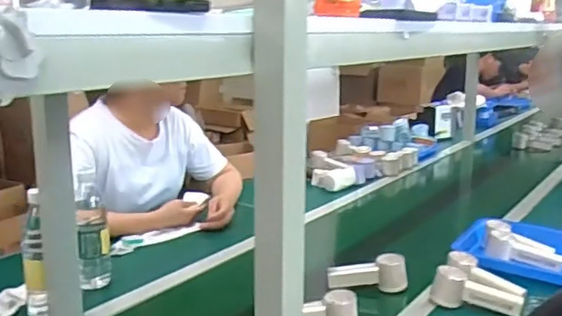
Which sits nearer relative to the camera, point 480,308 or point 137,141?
point 480,308

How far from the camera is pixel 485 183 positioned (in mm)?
2259

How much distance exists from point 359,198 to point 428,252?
0.339m

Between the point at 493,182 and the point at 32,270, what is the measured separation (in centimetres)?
180.0

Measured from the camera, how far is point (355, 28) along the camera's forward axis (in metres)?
0.762

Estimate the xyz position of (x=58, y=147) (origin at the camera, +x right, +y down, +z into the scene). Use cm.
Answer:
(-33.6, -1.6, 86.4)

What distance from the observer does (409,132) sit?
6.841 ft

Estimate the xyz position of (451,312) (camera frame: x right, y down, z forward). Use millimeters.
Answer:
(290, 263, 972)

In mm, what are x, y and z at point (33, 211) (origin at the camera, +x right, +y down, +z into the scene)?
(-379, 81, 874)

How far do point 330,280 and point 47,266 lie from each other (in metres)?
0.497

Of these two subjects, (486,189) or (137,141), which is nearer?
(137,141)

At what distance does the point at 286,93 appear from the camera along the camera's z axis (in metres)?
0.565

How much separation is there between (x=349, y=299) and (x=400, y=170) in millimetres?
969

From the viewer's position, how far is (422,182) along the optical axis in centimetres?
213.8

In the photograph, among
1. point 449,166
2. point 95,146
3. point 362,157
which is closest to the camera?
point 95,146

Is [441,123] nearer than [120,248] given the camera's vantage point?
No

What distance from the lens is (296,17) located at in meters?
0.553

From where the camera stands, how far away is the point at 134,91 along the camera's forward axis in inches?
55.00

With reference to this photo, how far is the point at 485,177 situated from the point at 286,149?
1.879 m

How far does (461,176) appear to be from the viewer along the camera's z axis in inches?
94.19

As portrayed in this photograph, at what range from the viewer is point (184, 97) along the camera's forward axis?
1.484m

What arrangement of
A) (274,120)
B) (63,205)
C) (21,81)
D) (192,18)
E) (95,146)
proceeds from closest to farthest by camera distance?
1. (21,81)
2. (192,18)
3. (274,120)
4. (63,205)
5. (95,146)

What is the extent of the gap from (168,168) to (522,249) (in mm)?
877
